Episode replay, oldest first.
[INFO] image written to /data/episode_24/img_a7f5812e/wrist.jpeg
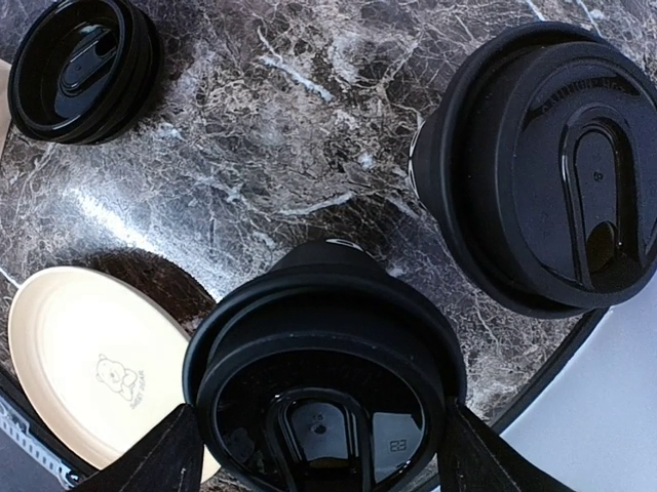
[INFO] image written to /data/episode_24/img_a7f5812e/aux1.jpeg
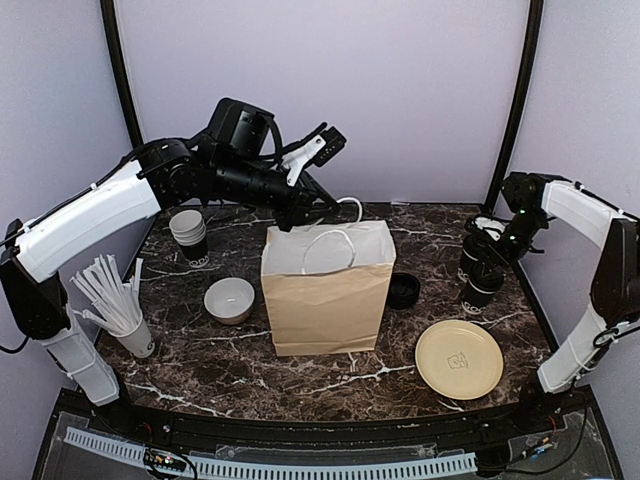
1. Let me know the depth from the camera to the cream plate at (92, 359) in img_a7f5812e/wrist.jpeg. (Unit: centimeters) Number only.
22.4
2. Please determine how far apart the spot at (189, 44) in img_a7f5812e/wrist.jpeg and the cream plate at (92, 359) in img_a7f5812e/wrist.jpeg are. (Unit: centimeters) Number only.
23.4
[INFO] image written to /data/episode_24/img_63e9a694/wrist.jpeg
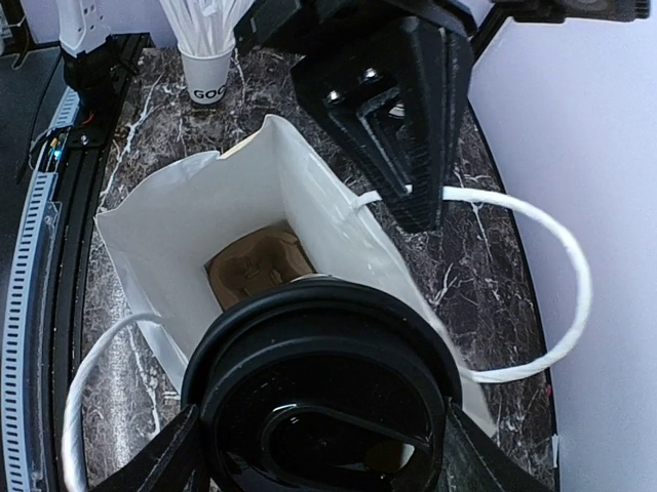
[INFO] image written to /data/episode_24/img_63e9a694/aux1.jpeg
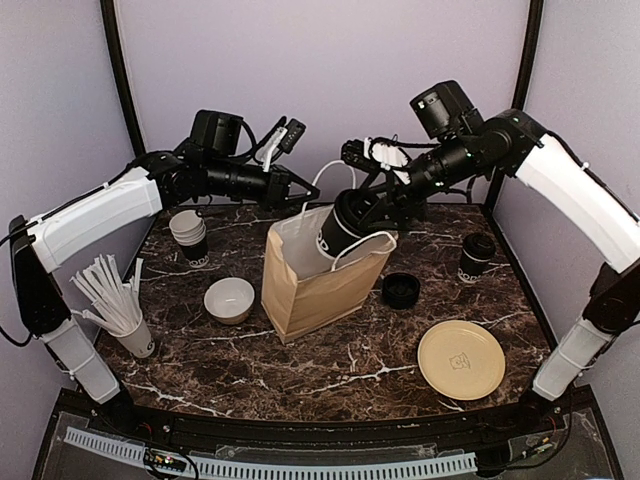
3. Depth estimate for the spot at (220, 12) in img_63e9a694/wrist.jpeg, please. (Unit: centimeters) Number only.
39.0
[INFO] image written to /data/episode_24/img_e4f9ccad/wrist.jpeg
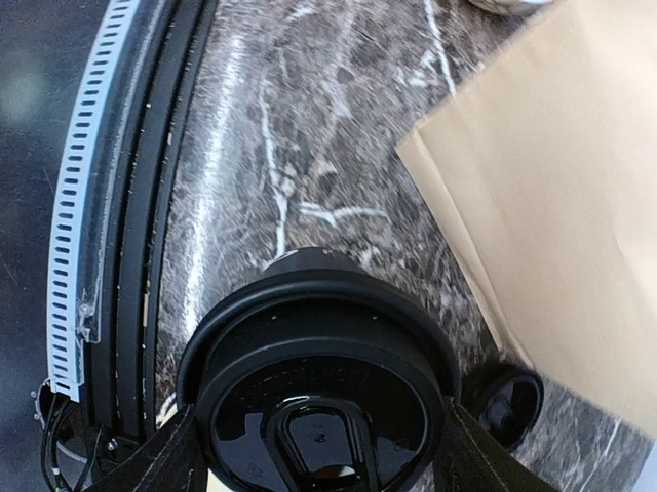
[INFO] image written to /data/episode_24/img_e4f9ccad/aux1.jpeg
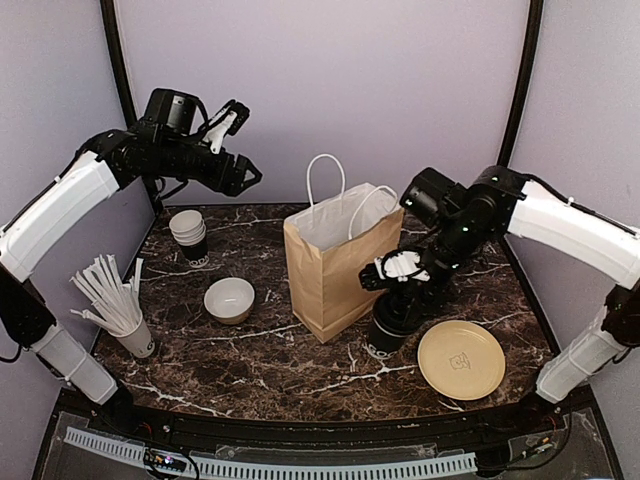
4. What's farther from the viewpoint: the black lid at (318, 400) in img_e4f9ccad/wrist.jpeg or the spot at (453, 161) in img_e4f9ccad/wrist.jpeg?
spot at (453, 161) in img_e4f9ccad/wrist.jpeg
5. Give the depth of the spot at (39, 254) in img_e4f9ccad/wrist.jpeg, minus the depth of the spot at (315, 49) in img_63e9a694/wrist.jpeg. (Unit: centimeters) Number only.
14.3
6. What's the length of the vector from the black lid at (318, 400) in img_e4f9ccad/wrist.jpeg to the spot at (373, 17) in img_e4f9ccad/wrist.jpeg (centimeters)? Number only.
32.4
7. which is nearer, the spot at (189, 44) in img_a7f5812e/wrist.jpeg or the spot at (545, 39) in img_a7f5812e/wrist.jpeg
spot at (545, 39) in img_a7f5812e/wrist.jpeg
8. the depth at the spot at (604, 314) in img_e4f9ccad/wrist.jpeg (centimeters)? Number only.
12.4
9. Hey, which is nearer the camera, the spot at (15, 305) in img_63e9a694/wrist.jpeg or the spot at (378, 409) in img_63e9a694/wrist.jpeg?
spot at (378, 409) in img_63e9a694/wrist.jpeg
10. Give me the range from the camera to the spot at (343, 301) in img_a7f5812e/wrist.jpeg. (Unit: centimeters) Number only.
9.3
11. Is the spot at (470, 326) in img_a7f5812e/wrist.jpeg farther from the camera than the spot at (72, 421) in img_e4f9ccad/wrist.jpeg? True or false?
false
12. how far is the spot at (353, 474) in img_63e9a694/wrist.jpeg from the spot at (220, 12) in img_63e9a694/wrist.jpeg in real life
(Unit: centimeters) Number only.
50.8
